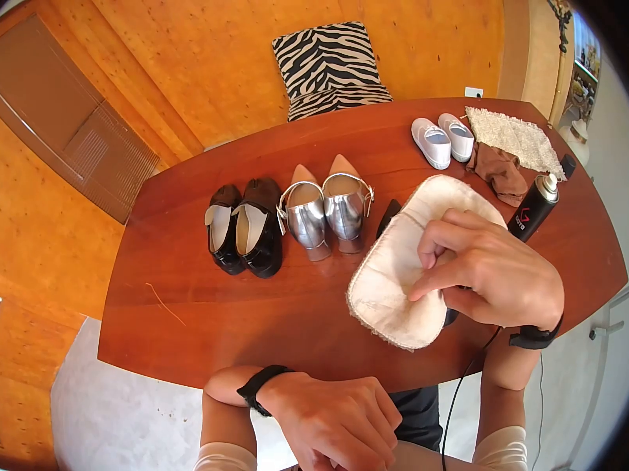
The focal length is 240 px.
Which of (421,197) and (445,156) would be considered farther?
(445,156)

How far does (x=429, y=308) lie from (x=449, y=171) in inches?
16.02

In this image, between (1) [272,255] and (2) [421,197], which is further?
(1) [272,255]

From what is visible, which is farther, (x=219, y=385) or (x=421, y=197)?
(x=219, y=385)

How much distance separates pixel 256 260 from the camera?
0.445 meters

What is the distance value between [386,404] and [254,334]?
0.334 meters

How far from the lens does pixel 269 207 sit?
0.475 meters

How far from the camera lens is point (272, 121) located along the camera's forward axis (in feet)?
6.373

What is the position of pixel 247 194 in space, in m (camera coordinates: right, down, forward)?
(-0.155, -0.098, 0.548)

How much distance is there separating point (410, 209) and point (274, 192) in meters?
0.355

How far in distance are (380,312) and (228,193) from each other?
1.552 ft

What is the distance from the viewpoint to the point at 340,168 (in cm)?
52.0

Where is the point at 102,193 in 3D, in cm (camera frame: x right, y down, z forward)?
(-160.1, -35.3, 130.1)

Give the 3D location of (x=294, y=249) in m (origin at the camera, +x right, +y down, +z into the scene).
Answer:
(-0.041, 0.027, 0.489)

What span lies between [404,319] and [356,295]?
5.9 cm

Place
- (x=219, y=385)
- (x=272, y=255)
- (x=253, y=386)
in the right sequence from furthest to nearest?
1. (x=272, y=255)
2. (x=219, y=385)
3. (x=253, y=386)

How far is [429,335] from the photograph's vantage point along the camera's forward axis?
0.732 ft

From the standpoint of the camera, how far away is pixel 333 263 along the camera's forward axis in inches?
17.94

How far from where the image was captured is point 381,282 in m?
0.246

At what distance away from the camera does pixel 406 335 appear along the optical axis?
0.229 meters

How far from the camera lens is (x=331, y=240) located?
0.467 metres

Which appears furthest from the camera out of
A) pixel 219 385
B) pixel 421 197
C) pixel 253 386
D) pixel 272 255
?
pixel 272 255

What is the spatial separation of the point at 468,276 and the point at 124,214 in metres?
2.212
